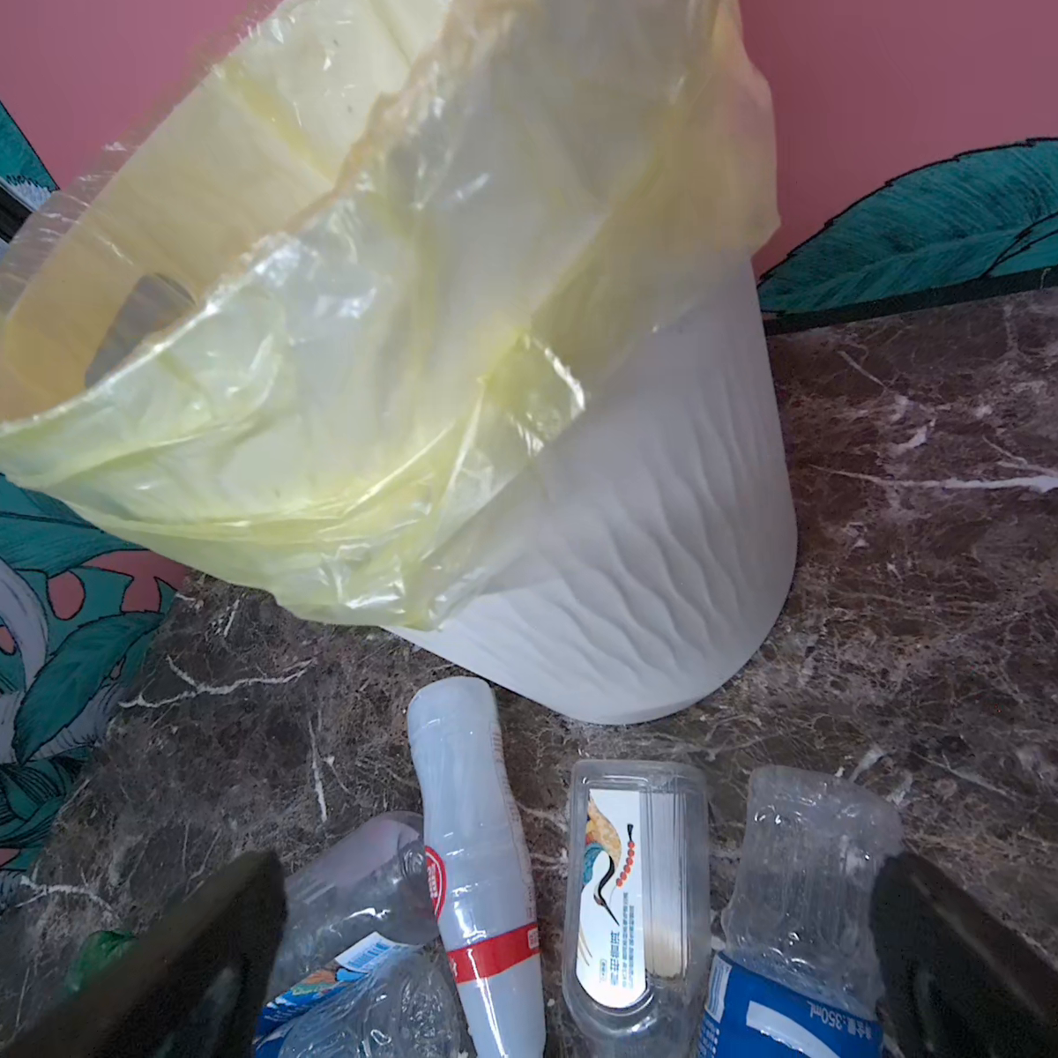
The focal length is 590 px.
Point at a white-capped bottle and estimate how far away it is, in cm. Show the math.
Pixel: (477, 846)
Edges: (429, 876), (529, 863)
Span in pixels = √((529 − 429)² + (876 − 863)²) = 101 px
True span ≈ 5.2 cm
Depth = focal length × true span / span in pixels = 590 × 5.2 / 101 = 30.4 cm
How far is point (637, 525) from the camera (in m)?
0.208
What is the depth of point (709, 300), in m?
0.179
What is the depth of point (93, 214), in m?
0.247
